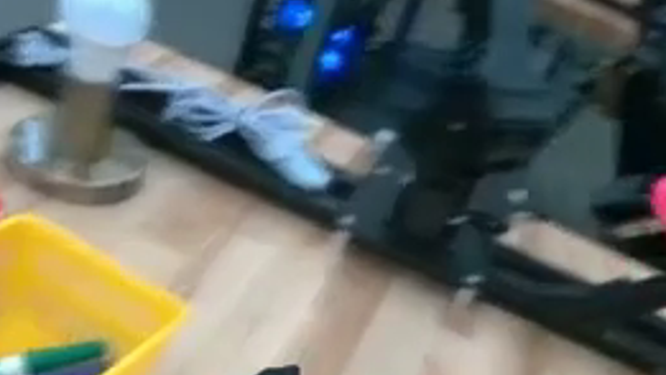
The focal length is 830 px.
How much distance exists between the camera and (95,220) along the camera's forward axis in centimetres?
58.4

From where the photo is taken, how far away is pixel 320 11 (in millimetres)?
1965

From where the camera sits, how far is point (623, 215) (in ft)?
1.40

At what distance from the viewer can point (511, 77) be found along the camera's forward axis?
23.40 inches

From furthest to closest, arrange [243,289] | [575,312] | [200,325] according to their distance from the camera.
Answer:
[575,312], [243,289], [200,325]

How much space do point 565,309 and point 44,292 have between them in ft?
1.24

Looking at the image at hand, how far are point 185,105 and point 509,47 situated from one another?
0.920 feet

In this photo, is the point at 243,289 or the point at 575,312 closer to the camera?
the point at 243,289

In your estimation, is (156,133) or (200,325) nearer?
(200,325)

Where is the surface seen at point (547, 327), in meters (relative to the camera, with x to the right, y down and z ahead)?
(0.171, 0.112, 0.638)

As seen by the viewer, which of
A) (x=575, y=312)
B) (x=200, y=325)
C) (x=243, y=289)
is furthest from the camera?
(x=575, y=312)

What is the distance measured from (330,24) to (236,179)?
53.54 inches

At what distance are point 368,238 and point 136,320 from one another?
0.23 metres

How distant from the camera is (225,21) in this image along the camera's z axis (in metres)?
3.51

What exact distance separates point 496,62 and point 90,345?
1.102 feet

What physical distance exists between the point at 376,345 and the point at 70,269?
20.7cm

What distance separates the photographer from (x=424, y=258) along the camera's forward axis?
63.5cm

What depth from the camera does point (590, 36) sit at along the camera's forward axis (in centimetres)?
185.3

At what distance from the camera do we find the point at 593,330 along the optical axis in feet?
2.06

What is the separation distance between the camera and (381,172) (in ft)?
2.37

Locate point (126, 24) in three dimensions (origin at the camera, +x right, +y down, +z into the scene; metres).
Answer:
(-0.133, -0.105, 0.567)

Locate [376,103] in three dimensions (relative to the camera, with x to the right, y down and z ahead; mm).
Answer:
(143, -257, 2615)
